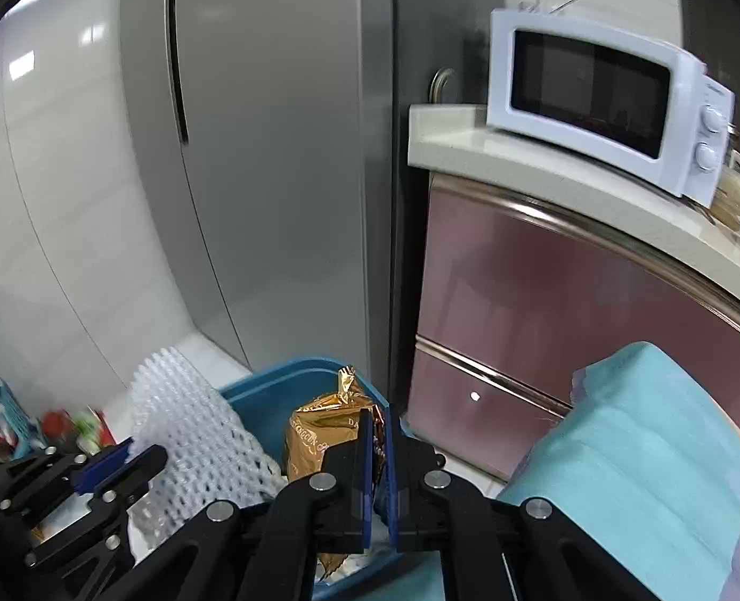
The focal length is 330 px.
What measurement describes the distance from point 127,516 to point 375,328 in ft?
1.777

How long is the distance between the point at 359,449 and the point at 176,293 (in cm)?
141.4

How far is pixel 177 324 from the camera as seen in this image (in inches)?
50.53

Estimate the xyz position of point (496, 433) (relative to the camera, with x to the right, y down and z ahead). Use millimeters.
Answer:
(284, 289, 645)

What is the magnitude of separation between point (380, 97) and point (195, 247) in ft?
2.419

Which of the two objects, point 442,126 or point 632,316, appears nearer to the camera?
point 632,316

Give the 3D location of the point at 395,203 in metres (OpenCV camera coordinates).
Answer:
(0.040, -0.158, 0.513)

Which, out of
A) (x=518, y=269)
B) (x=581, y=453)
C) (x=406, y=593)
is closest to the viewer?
(x=406, y=593)

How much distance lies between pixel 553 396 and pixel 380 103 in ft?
1.821

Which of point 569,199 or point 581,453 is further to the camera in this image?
point 569,199

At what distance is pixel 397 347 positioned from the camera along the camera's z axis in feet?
2.384

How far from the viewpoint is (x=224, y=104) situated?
0.495 meters

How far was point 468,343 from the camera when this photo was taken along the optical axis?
1.904 ft

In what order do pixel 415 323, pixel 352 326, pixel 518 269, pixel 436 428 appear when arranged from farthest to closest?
pixel 436 428 → pixel 415 323 → pixel 352 326 → pixel 518 269

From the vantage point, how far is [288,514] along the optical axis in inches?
2.34

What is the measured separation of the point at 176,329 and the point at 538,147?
4.811 ft

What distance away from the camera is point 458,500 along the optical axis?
0.064 metres

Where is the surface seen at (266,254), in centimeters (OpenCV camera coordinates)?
(-21.9, -10.0, 66.5)

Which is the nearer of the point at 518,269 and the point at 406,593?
the point at 406,593

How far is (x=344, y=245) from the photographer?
522 mm

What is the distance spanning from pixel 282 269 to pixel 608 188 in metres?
0.597

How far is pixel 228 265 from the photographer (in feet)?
2.624

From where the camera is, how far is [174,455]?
14.5 centimetres
